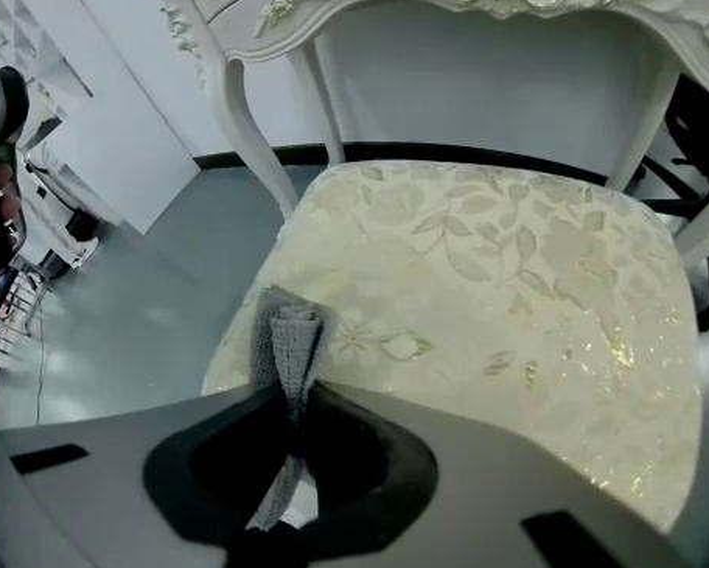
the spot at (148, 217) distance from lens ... 1.00 meters
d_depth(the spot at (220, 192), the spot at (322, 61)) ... 0.50 meters
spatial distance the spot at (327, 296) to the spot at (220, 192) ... 1.24 meters
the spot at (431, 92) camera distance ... 0.57 meters
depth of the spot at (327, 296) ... 0.14 meters
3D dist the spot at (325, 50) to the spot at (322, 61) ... 0.04 meters
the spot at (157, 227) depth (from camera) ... 1.04 meters
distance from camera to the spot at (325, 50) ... 0.52 meters
